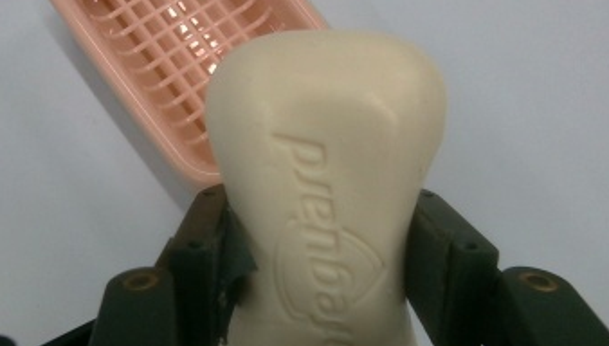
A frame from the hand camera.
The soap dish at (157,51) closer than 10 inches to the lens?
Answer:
Yes.
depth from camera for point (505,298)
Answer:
2.7 inches.
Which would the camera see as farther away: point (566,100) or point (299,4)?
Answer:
Point (566,100).
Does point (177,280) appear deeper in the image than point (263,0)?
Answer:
No.
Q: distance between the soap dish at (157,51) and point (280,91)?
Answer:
4.7 inches.
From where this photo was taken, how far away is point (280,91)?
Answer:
3.1 inches.
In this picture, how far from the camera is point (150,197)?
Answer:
6.7 inches.
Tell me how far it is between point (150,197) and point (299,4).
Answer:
4.4 inches.
